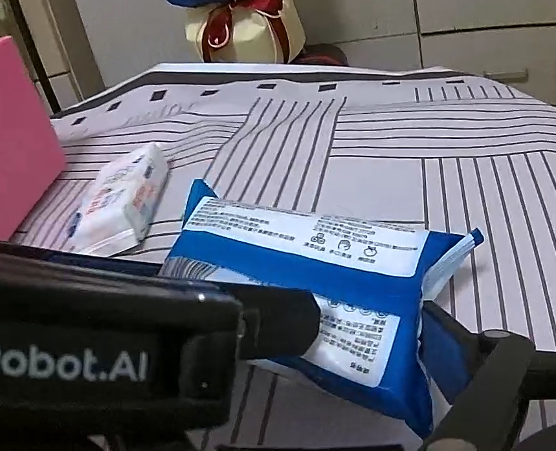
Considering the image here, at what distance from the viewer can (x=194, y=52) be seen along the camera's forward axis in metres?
0.754

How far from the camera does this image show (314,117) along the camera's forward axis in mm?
333

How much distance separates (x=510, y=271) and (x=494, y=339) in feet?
0.350

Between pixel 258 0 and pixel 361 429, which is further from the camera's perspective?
pixel 258 0

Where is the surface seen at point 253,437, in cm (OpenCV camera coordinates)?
(-0.9, 7.4, 15.8)

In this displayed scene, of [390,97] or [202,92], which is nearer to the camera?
[390,97]

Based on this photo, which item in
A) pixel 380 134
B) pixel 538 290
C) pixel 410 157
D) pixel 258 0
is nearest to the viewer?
pixel 538 290

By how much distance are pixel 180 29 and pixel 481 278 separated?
0.906 metres

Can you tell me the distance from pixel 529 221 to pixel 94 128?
374 mm

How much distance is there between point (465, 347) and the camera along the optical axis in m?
0.101

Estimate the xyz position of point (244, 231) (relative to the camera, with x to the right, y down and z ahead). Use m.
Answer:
(-0.011, 0.002, 0.160)

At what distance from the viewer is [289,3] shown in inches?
28.89

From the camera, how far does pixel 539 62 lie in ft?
2.806

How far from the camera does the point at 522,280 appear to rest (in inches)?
7.24

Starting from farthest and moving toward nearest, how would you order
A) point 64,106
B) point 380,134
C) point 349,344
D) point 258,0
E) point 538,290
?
point 64,106, point 258,0, point 380,134, point 538,290, point 349,344

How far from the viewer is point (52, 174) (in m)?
0.334

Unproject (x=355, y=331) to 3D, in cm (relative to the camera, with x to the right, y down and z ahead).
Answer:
(2.1, 2.9, 12.8)

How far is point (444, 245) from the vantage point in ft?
0.463

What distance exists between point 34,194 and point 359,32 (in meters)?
0.755

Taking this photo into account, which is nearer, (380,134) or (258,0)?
(380,134)

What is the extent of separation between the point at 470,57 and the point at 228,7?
0.503 metres

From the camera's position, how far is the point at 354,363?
4.81 inches

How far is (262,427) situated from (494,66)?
93.9cm
